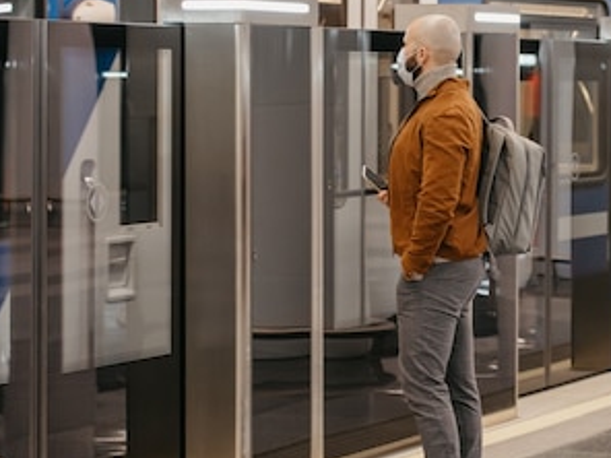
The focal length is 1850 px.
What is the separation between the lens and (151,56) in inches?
277

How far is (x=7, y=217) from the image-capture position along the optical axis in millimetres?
6534

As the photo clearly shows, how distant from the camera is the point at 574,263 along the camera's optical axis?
33.4 ft

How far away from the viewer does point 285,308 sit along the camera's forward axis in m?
7.33

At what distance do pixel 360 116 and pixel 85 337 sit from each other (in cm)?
164

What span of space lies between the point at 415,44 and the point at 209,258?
1.39 m

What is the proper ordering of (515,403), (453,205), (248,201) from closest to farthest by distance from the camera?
(453,205) → (248,201) → (515,403)

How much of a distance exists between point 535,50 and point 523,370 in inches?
66.4

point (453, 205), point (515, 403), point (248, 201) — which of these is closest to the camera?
point (453, 205)

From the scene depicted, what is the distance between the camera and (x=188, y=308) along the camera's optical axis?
7215 millimetres

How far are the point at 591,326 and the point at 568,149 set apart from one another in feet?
3.54

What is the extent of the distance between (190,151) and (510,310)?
2.22m

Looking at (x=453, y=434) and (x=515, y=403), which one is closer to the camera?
(x=453, y=434)

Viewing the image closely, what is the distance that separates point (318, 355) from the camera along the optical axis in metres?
7.48

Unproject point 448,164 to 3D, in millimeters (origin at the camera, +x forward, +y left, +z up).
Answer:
(6046, -469, 213)

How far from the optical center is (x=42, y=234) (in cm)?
665

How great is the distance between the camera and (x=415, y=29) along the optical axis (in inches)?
246

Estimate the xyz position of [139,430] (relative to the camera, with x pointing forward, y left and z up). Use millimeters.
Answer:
(7348, 650, -789)

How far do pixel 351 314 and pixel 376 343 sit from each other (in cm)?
20

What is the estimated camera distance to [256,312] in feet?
23.6

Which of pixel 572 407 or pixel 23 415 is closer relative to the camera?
pixel 23 415

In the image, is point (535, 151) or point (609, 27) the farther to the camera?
point (609, 27)

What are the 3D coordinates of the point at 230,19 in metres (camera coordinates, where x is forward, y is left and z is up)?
(7.23, 0.29, 0.82)
